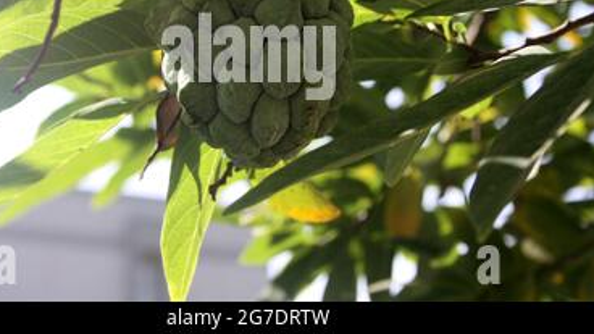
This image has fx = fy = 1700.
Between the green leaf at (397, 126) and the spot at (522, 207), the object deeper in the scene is the spot at (522, 207).
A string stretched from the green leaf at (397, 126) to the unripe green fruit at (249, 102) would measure 5.5 centimetres.
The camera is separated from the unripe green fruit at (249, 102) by 61.6 centimetres.
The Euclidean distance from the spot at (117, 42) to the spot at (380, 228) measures 49.1 centimetres.
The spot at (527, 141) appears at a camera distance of 58.6 centimetres.
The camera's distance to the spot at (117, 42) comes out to 69.6 centimetres.
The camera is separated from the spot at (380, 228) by 115.1 centimetres.
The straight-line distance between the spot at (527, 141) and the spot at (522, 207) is 57.2 centimetres.
